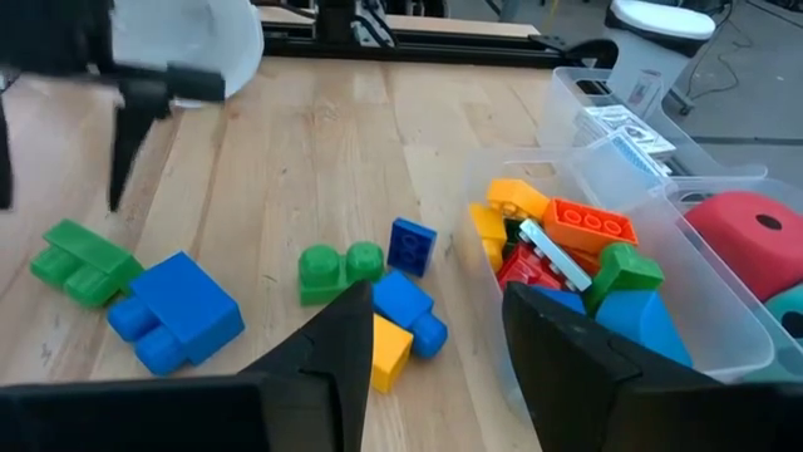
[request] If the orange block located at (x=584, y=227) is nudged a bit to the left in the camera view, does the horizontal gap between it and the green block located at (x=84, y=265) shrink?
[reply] yes
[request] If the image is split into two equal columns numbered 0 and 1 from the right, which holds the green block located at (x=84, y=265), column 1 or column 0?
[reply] column 1
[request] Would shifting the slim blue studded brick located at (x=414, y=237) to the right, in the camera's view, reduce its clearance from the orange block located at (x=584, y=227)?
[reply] yes
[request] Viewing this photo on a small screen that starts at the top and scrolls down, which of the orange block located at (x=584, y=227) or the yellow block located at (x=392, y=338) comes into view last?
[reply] the yellow block
